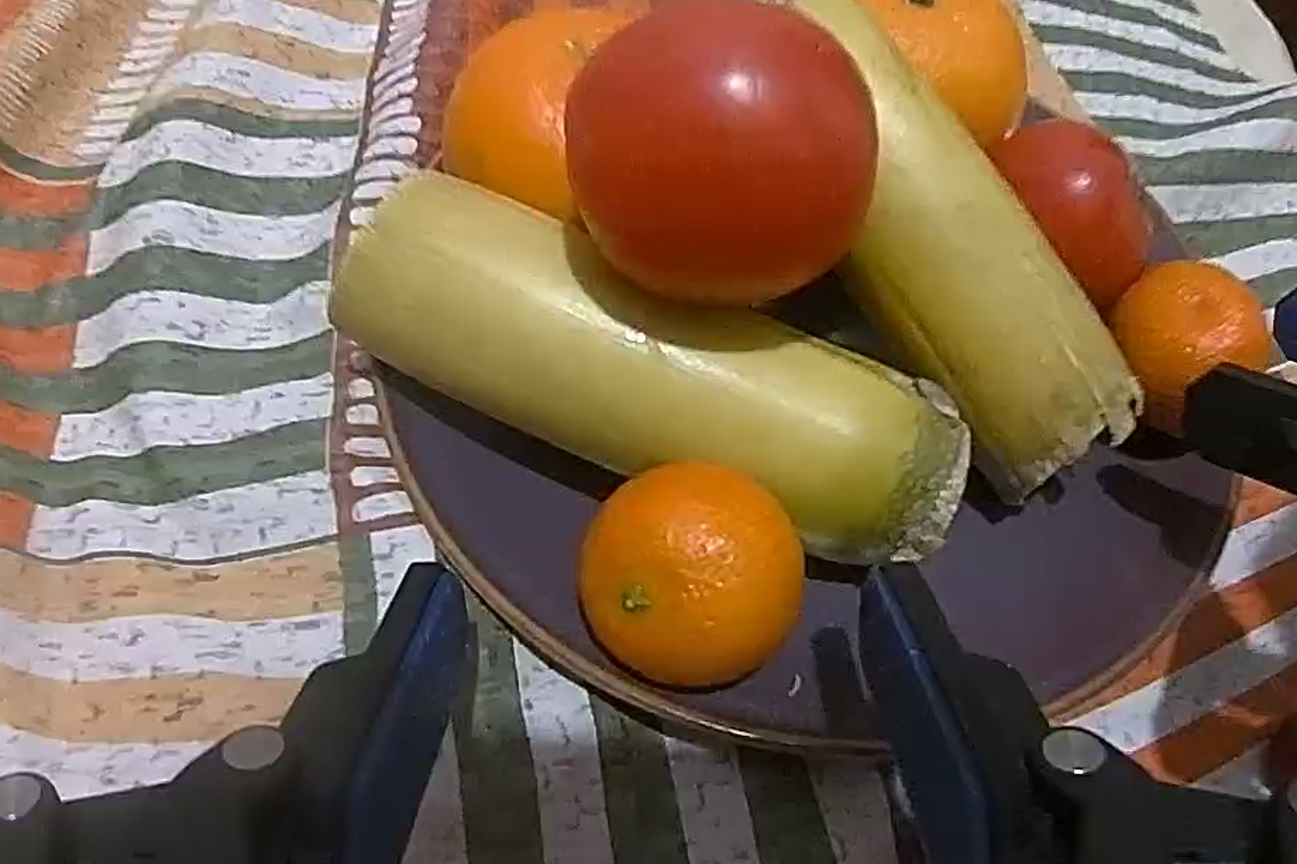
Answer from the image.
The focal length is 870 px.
**Question:** Tracing a straight line with your finger from the smaller tomato at pixel 1069,174 toward the small orange at pixel 692,561, do you move right or left?
**Answer:** left

**Question:** Should a planner that only sees the right half of the picture be able to grasp the dark round plate at pixel 1060,587?
**Answer:** yes

**Question:** From the camera's viewpoint, would 'go right of the smaller tomato at pixel 1069,174' be a good hint for finding the small orange at pixel 692,561?
**Answer:** no

**Question:** Suppose the dark round plate at pixel 1060,587 gets bumped leftward in the photo. Does that move it toward the centre?
**Answer:** yes

